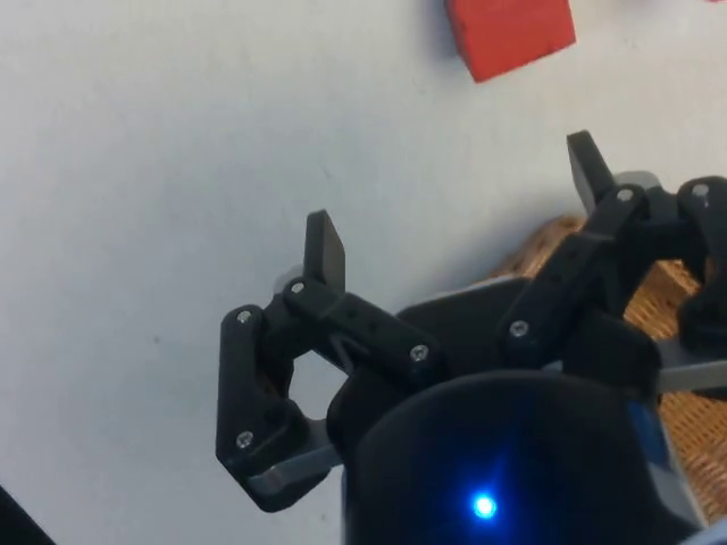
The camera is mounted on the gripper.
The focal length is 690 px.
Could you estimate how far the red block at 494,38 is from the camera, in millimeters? 317
